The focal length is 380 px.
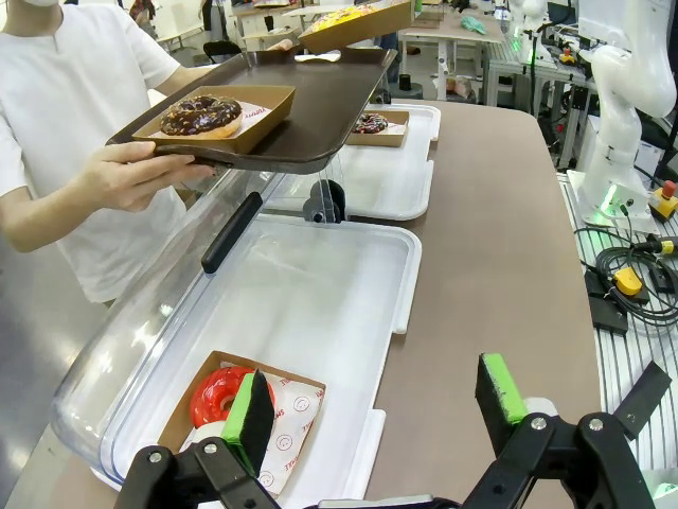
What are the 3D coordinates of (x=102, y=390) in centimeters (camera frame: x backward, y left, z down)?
(-22.9, 16.9, 9.4)

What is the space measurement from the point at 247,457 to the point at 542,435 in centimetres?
8.3

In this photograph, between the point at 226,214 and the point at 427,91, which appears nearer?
the point at 226,214

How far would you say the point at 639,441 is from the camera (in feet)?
1.34

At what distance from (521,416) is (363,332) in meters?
0.37

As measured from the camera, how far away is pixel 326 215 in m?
0.56

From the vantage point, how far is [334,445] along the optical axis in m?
0.36

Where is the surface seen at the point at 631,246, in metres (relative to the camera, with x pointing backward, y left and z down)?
(-0.674, -0.653, -0.028)

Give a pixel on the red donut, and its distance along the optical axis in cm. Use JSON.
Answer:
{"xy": [220, 396], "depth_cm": 37.1}

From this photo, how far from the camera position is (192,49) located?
4308 mm

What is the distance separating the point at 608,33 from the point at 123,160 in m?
2.60

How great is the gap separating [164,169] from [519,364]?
446 mm

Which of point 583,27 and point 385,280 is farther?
point 583,27

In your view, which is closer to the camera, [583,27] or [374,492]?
[374,492]

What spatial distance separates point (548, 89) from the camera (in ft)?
7.89

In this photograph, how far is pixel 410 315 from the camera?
0.47 m

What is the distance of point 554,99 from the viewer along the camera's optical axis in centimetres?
222.6

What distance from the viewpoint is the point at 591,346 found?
40.4 centimetres
